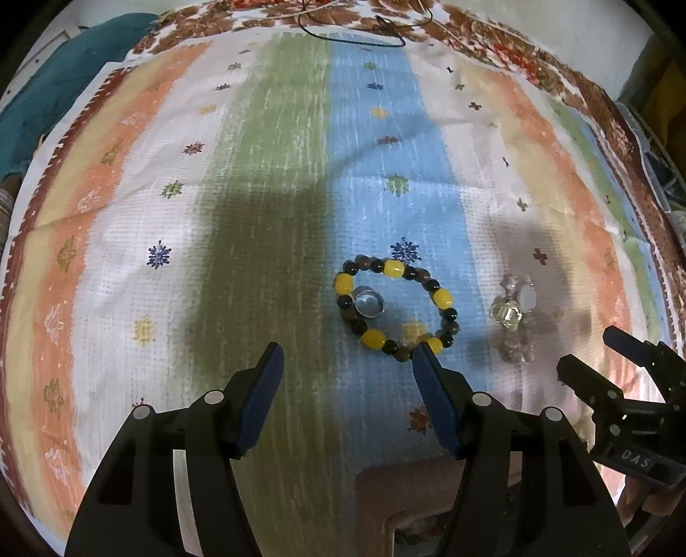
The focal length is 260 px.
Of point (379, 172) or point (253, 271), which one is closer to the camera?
point (253, 271)

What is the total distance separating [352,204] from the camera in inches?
7.52

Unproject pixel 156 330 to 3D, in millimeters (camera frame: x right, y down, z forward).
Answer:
(-127, 31, 140)

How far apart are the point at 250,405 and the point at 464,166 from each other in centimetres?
25.5

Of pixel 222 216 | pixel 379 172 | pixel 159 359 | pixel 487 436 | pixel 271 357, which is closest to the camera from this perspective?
pixel 487 436

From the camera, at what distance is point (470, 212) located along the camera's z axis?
0.203 metres

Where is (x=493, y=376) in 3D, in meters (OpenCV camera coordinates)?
(0.106, 0.068, 0.162)

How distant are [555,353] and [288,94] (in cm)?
37.0

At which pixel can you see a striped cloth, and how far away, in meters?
(279, 180), 0.192 meters

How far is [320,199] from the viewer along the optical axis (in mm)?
190

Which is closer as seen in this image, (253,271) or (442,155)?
(253,271)

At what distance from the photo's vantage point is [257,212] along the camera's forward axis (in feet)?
0.592

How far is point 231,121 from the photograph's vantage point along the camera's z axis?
20.8cm

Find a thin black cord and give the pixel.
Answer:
(357, 43)

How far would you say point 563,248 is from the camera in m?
0.209

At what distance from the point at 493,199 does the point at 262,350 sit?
231 millimetres

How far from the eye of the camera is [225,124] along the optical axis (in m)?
0.207

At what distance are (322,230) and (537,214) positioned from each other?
221 millimetres

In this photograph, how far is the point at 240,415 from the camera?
69mm
